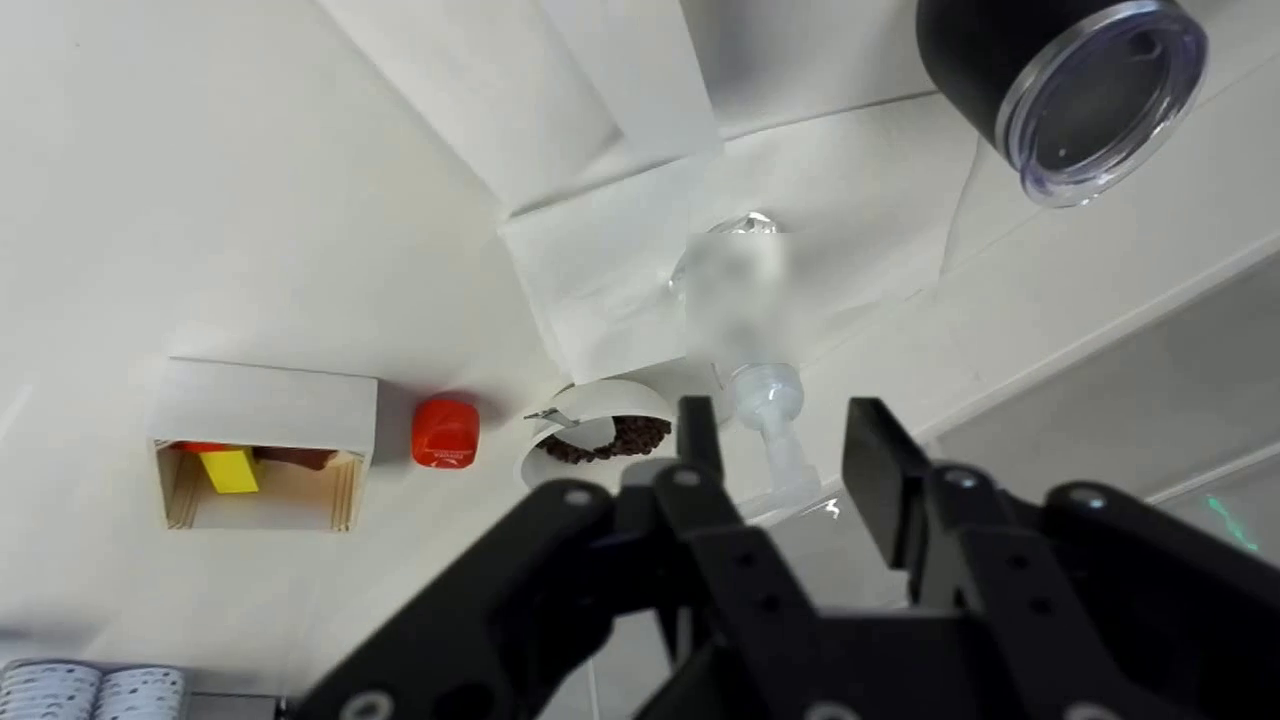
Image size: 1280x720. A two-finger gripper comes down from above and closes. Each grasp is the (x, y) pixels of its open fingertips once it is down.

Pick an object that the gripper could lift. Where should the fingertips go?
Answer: [[397, 446], [486, 404]]

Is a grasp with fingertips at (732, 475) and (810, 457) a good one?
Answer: Yes

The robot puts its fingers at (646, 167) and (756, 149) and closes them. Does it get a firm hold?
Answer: No

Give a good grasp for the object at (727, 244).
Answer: [[741, 447], [838, 431]]

